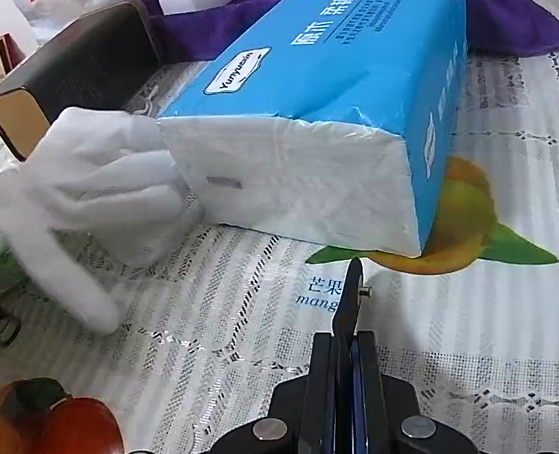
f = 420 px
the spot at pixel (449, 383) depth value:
10.7 centimetres.
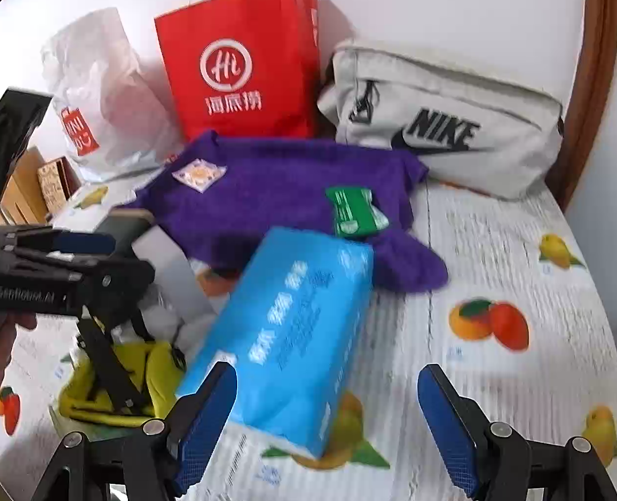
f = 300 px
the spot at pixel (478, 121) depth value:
32.1 centimetres.
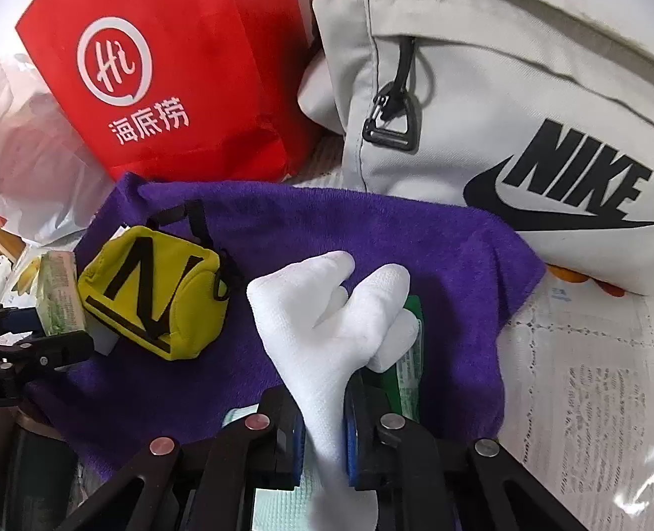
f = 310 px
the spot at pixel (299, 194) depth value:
19.6 centimetres.
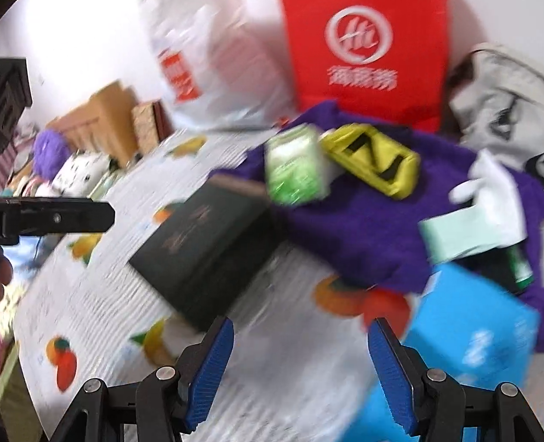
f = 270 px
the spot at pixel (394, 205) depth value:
25.6 centimetres.
